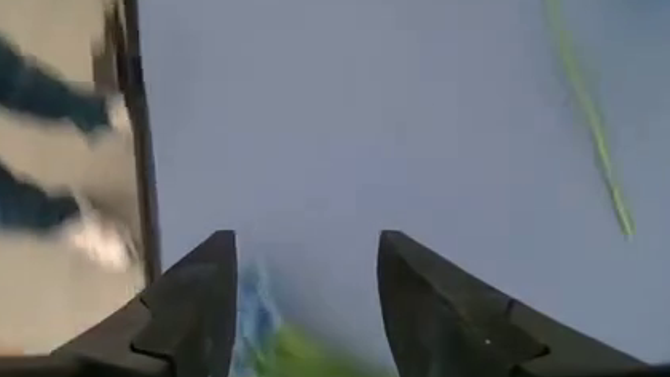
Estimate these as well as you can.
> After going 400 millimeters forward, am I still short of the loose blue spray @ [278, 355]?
No
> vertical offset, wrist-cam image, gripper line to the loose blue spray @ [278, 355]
Down 229 millimeters
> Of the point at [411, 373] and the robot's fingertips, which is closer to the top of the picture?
The robot's fingertips
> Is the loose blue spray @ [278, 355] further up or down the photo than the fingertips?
Down
